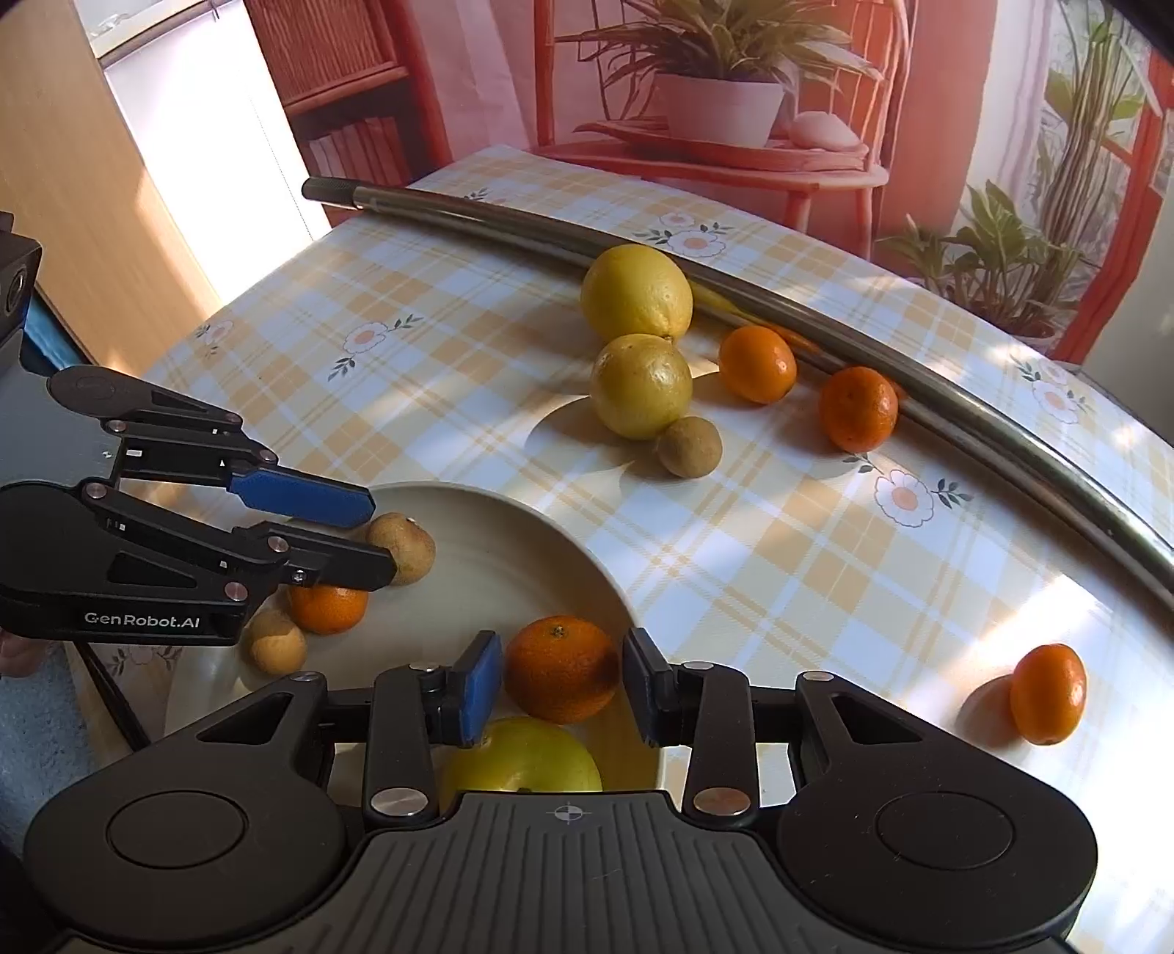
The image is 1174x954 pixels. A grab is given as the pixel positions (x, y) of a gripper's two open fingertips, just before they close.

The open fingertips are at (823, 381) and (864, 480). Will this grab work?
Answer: Yes

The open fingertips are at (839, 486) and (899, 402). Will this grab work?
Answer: No

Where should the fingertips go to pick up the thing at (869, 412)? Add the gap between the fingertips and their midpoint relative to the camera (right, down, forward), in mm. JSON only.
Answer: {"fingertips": [[812, 377], [890, 484]], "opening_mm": 70, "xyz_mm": [135, -41, 230]}

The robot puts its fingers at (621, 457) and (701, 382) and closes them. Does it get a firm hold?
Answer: Yes

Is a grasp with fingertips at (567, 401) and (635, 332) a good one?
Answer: No

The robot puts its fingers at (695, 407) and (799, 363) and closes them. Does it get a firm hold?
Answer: No

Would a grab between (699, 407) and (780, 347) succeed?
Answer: No

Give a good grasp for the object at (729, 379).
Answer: [[704, 357], [801, 413]]

